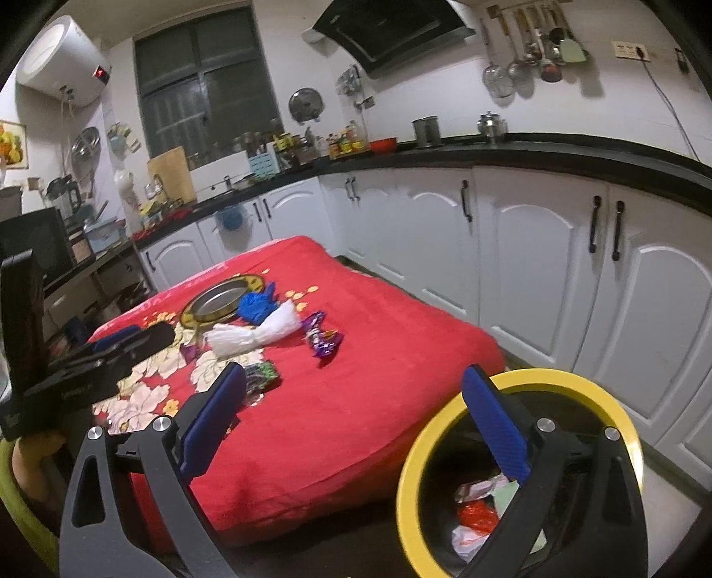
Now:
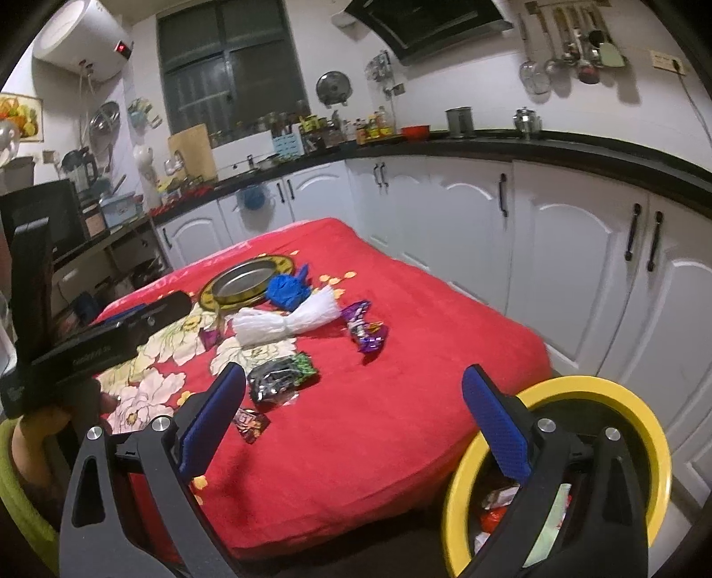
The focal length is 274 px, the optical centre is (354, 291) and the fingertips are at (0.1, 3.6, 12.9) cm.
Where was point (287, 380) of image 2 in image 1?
[253, 384]
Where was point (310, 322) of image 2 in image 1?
[274, 333]
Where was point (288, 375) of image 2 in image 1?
[254, 380]
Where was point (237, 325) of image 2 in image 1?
[211, 339]
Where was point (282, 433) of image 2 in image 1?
[249, 430]
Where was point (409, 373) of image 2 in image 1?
[359, 373]
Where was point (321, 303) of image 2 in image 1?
[283, 316]
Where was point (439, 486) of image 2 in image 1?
[392, 476]
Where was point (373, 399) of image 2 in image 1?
[326, 397]
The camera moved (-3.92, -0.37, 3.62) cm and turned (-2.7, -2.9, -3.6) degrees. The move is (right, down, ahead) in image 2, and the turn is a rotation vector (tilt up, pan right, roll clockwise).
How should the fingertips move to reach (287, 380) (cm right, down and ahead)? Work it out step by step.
Match in image 1: (253, 384)
Lens distortion: too large to triangulate
Depth ~ 25.6 cm
Right of the camera ~ -6.7 cm
Down from the camera ~ 8.8 cm
Offset = (right, down, depth) - fingertips = (-6.7, 8.8, 25.6) - (0.1, 3.6, 12.9) = (-6.8, 5.2, 12.7) cm
Between the fingers? no
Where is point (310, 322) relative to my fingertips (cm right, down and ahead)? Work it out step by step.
Match in image 1: (274, 333)
Lens distortion: too large to triangulate
Depth ~ 32.5 cm
Right of the camera = (x - centre x) * depth / focal length = (310 - 354) * 32.5 / 274 = -5.2 cm
Down from the camera = (y - centre y) * depth / focal length = (322 - 291) * 32.5 / 274 = 3.7 cm
Offset = (right, down, depth) - fingertips = (-5.2, 3.7, 32.5) - (0.1, 3.6, 12.9) = (-5.3, 0.1, 19.6) cm
Between the fingers? no
